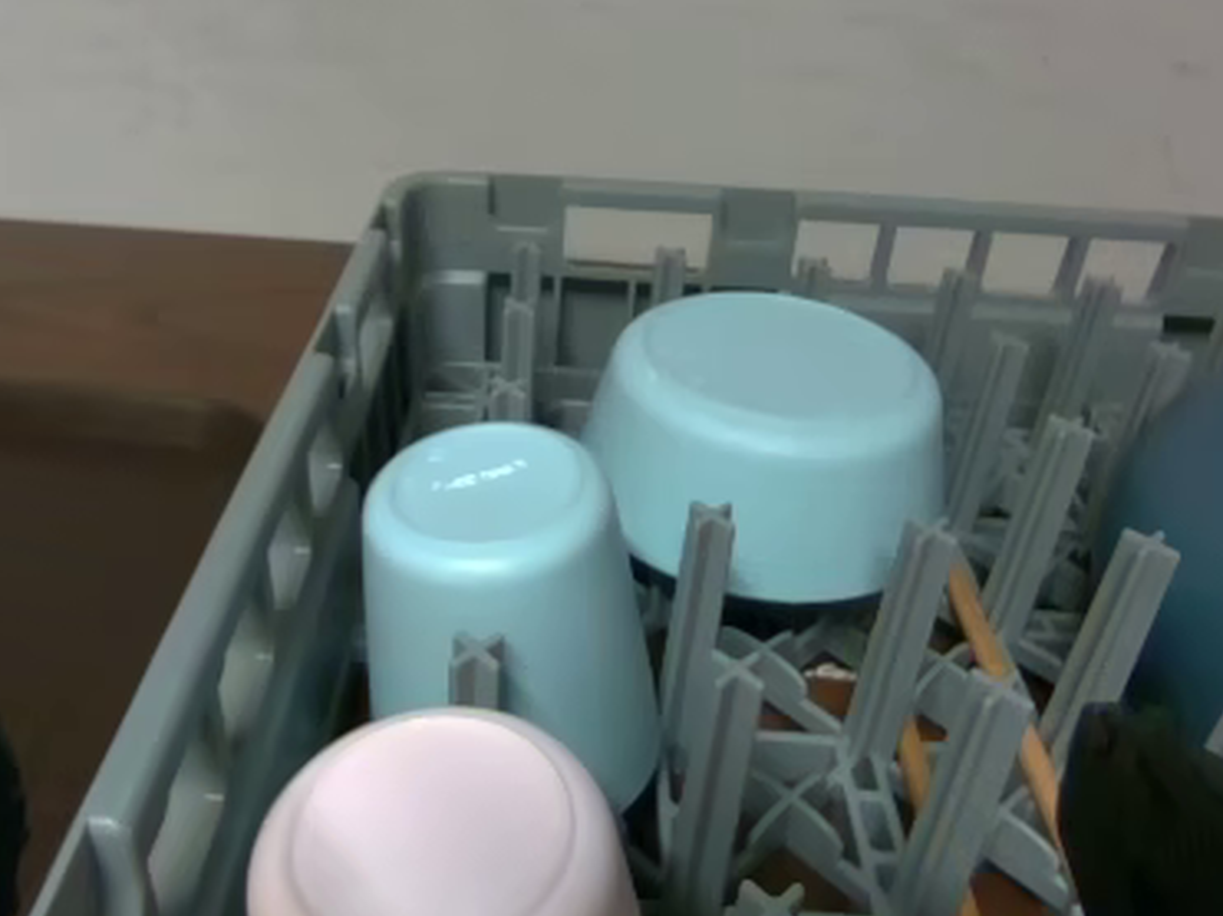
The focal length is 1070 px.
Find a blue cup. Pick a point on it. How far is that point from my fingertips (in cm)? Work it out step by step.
Where the fingertips would meet: at (515, 799), depth ≈ 9.5 cm
Blue cup: at (496, 532), depth ≈ 22.6 cm
Ahead = object depth - fingertip depth = 22.6 - 9.5 = 13.1 cm
Right of the fingertips ≈ -0.4 cm
Down from the fingertips ≈ -0.8 cm
Distance = √(ahead² + right² + down²) = √(13.1² + (-0.4)² + (-0.8)²) = 13.1 cm
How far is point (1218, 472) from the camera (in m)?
0.279
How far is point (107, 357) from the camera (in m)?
0.495
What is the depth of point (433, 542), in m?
0.225
